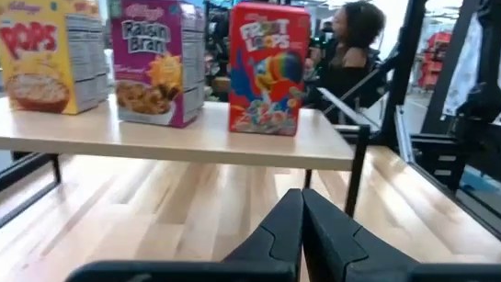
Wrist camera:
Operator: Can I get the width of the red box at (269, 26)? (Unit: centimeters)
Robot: 7.0 centimeters
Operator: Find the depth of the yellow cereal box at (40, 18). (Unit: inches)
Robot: 11.3 inches
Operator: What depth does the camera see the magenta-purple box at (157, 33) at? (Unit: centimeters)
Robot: 26.9 centimeters
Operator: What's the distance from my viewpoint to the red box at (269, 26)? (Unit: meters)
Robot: 0.280 meters
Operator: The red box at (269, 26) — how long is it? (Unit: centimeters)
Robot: 12.3 centimeters
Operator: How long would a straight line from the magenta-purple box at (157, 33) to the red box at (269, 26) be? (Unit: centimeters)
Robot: 10.3 centimeters
